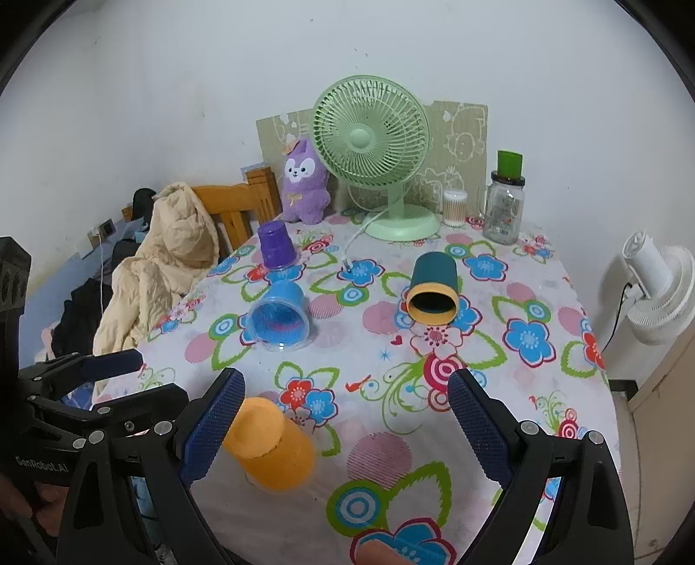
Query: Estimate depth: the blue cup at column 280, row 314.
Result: ~14.7 inches
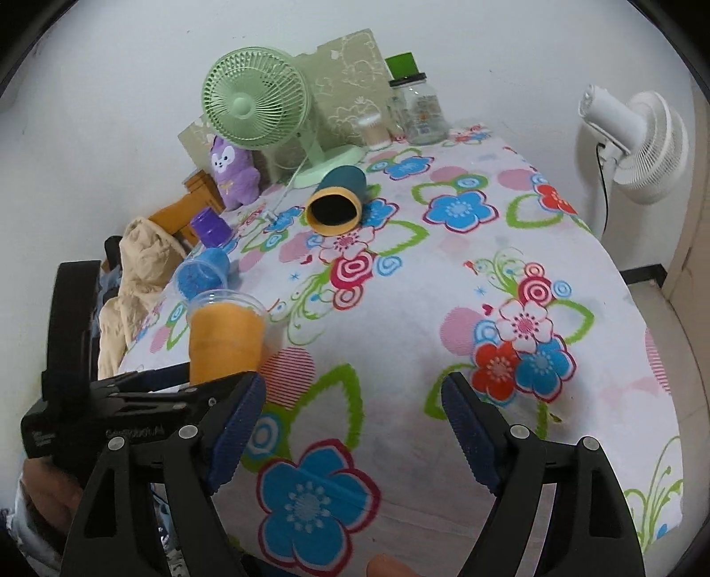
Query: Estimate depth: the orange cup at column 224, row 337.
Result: ~7.3 inches
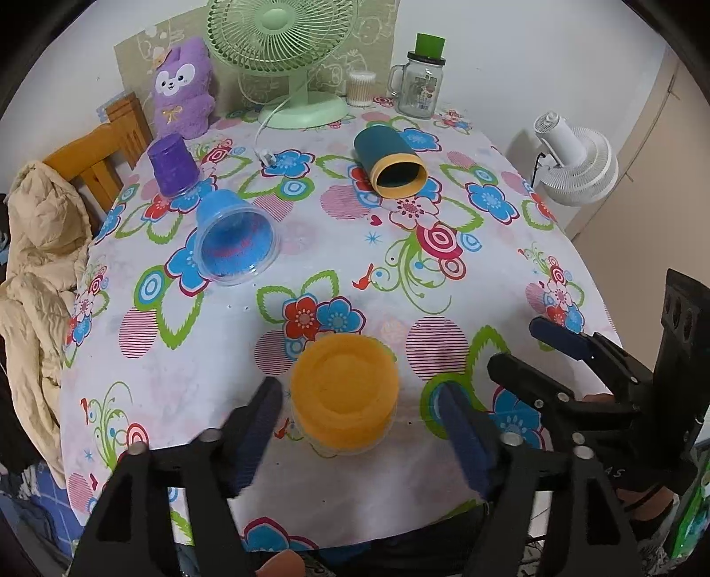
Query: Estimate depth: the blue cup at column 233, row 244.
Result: ~10.0 inches
